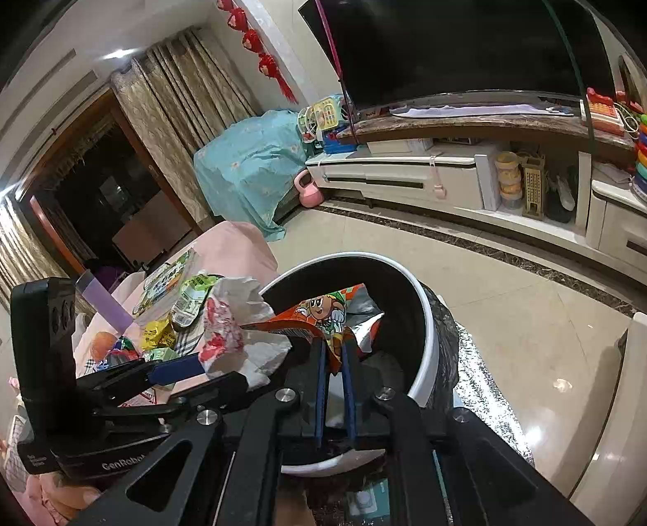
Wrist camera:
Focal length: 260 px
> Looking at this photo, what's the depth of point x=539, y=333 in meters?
0.483
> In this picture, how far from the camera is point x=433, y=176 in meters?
0.862
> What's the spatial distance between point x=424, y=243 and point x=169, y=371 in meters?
0.986
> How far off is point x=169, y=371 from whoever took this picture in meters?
0.160
